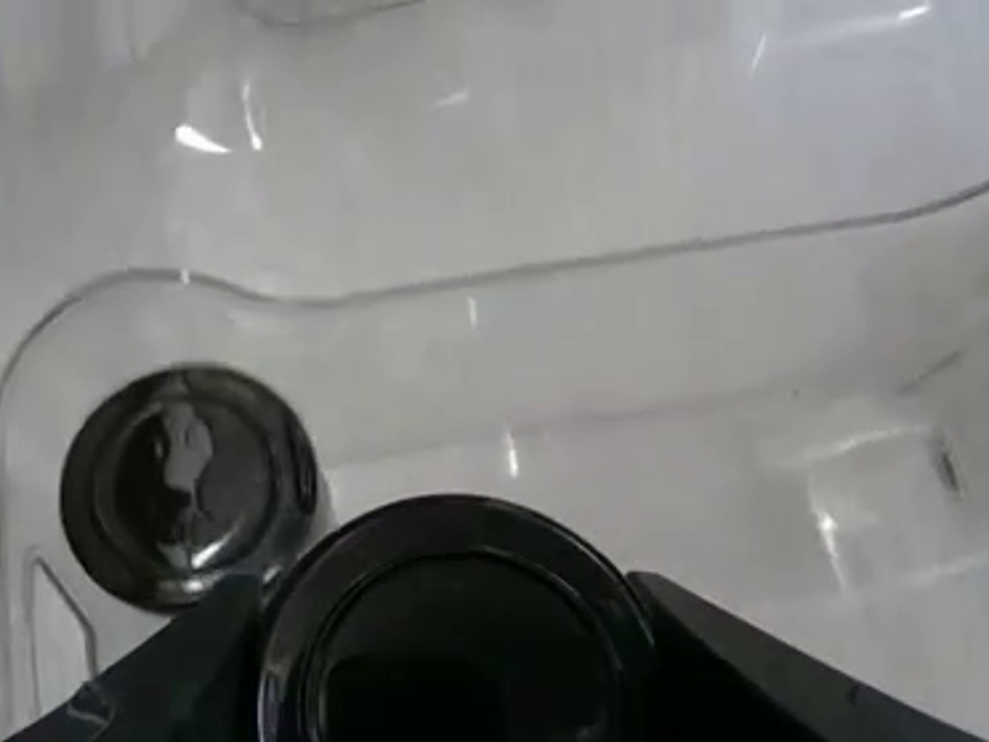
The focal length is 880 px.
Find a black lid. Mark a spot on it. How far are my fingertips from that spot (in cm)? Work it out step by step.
Where the fingertips would meet: pixel (461, 628), depth ~ 10.9 cm
Black lid: pixel (190, 469), depth ~ 15.3 cm
Forward = object depth - fingertip depth = 15.3 - 10.9 = 4.4 cm
Right of the fingertips ~ -4.3 cm
Down from the fingertips ~ -2.0 cm
Distance = sqrt(forward**2 + right**2 + down**2) = sqrt(4.4**2 + (-4.3)**2 + (-2.0)**2) = 6.5 cm
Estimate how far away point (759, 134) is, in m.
0.292
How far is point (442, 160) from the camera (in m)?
0.290
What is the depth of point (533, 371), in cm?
27.1
